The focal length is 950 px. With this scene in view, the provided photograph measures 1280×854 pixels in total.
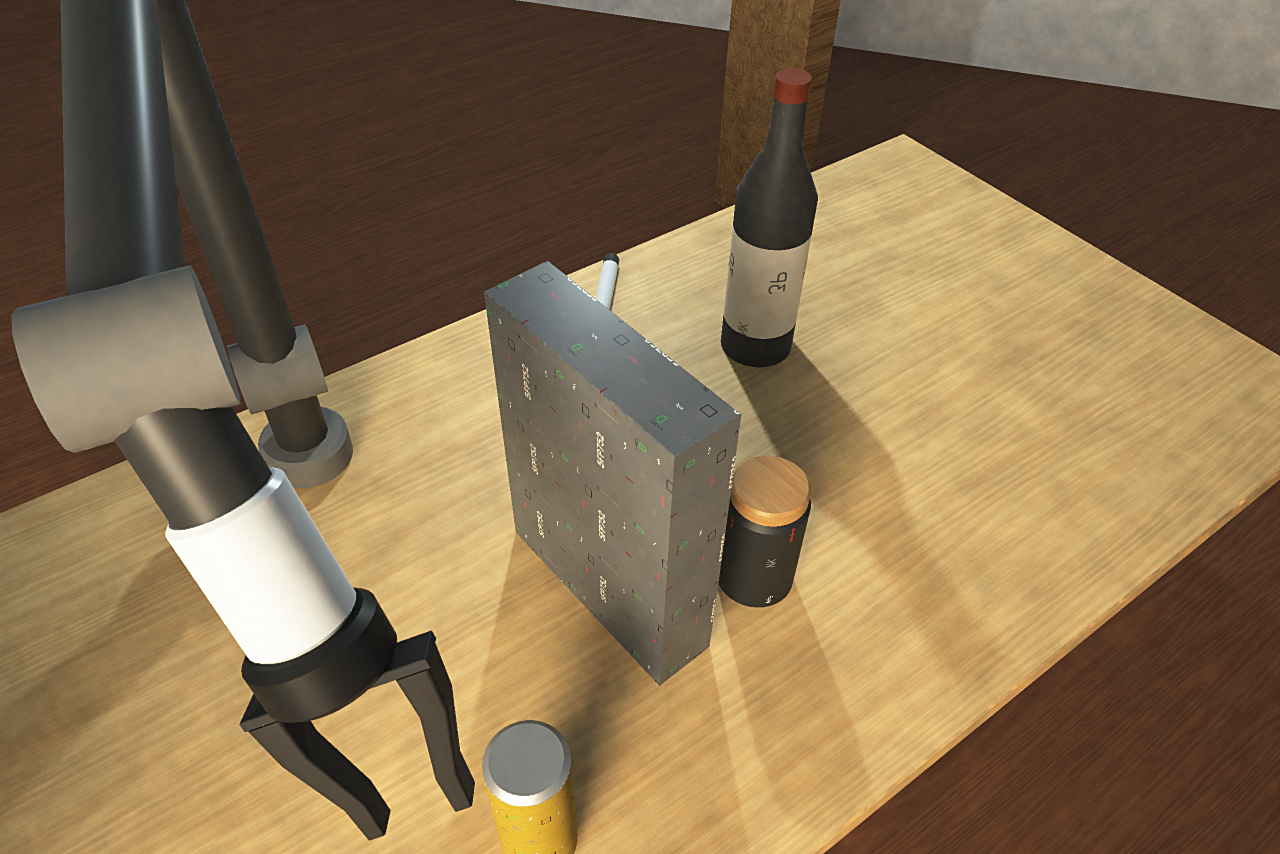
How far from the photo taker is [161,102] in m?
0.470

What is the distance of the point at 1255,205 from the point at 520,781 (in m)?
2.476

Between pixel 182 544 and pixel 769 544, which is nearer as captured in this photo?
pixel 182 544

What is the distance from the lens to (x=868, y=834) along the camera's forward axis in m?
1.282

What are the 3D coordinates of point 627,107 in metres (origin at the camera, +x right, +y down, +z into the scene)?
(-0.034, -0.871, 2.593)

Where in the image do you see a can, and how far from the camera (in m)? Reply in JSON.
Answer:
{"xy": [531, 789], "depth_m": 0.555}

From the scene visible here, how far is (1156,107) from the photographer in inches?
103.95

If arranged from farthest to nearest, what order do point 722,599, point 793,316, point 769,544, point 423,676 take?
point 793,316 > point 722,599 > point 769,544 > point 423,676

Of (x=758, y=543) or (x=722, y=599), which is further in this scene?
(x=722, y=599)

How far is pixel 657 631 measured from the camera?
694mm

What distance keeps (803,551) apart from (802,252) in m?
0.283

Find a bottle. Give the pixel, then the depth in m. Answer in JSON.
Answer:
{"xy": [771, 235], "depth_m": 0.874}

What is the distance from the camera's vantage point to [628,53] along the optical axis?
2.808 m

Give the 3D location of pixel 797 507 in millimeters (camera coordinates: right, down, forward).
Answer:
(117, 60, 709)

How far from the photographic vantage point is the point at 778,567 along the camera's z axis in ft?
2.461

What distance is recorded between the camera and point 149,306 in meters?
0.370

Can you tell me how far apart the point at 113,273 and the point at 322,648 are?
0.181 meters

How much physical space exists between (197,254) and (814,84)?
1385 mm

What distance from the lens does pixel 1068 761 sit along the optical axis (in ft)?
4.449
